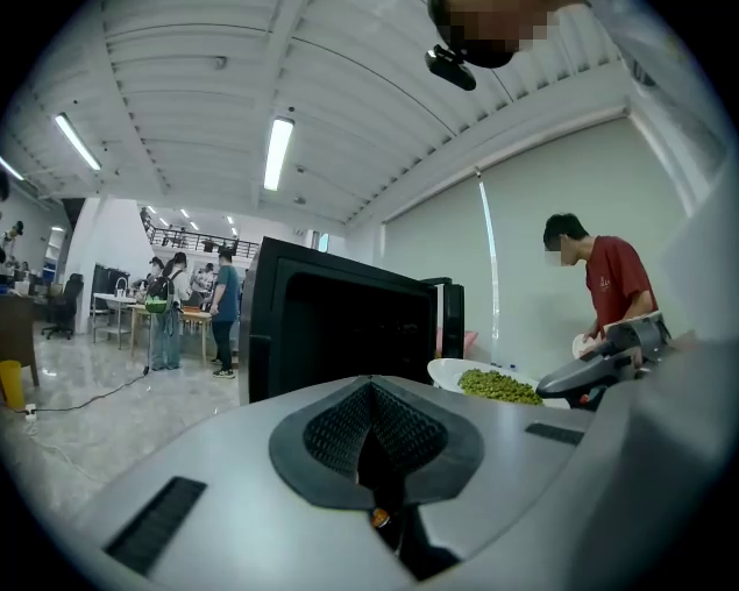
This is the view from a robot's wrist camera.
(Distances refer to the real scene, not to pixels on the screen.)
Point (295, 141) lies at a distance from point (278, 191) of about 3.6 feet.
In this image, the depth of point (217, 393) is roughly 4.4 feet.
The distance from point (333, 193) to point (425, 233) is 5.5 feet.
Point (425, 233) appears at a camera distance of 7.2 feet.
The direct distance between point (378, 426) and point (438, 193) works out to 8.4 feet.
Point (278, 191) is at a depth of 8.0 feet.
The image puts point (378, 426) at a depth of 0.3 feet.
